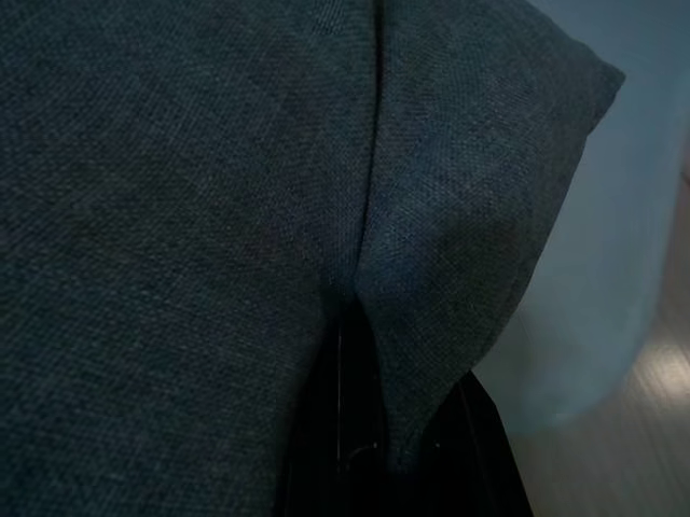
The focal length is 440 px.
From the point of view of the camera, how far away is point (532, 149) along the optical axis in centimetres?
8.3

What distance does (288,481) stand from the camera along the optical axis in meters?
0.06

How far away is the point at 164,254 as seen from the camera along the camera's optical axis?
0.06m

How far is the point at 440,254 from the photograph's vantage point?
0.241ft

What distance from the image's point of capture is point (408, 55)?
8.8 centimetres

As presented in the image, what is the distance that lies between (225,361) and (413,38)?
72mm

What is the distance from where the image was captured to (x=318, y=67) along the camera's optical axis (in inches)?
3.21

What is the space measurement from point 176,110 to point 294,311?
0.124 feet

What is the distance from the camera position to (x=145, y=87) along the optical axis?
0.07 metres

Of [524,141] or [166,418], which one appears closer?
[166,418]

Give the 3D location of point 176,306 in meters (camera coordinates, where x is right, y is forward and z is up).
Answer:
(-0.025, 0.063, -0.008)

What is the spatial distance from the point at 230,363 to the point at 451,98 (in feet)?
0.21

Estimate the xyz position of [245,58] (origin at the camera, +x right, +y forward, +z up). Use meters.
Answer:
(-0.017, 0.074, 0.033)

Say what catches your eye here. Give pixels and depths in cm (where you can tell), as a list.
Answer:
- cloth [194, 217]: 6.6 cm
- pale chair seat [605, 269]

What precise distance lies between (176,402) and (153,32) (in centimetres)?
5.7

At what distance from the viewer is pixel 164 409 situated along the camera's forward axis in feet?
0.20
